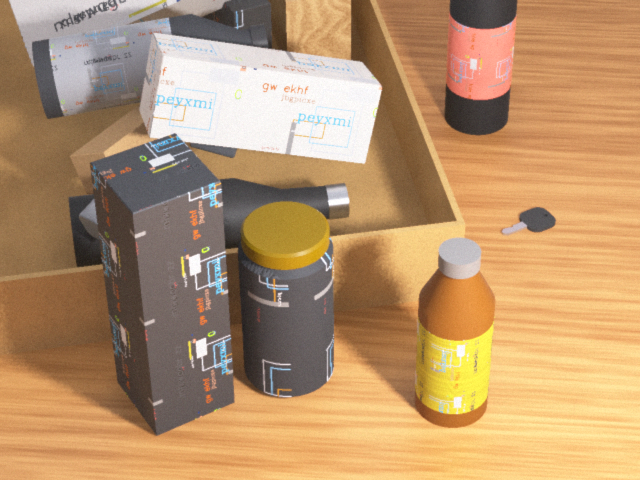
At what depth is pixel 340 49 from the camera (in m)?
1.552

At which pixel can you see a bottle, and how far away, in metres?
(116, 61), 1.381 metres

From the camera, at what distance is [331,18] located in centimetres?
152.8

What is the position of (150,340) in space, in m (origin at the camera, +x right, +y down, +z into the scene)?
(-0.120, 0.071, 1.136)

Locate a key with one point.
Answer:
[532, 221]

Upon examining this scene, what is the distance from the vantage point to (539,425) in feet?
3.942

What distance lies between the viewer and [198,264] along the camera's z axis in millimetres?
1119

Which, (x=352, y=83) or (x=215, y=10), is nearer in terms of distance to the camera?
(x=352, y=83)

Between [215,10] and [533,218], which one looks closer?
[533,218]

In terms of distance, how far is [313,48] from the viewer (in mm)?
1545

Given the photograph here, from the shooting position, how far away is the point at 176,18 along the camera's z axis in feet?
4.602

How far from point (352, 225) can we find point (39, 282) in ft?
0.957

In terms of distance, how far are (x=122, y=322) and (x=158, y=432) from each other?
9.0 centimetres

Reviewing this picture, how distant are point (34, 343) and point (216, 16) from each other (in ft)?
1.381

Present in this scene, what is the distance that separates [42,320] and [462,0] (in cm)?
46.4

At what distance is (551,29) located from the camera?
1.627 metres

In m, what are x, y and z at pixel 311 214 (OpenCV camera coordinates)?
(-0.006, -0.019, 1.169)

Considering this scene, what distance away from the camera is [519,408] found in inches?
47.85

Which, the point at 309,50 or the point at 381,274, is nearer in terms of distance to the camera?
the point at 381,274
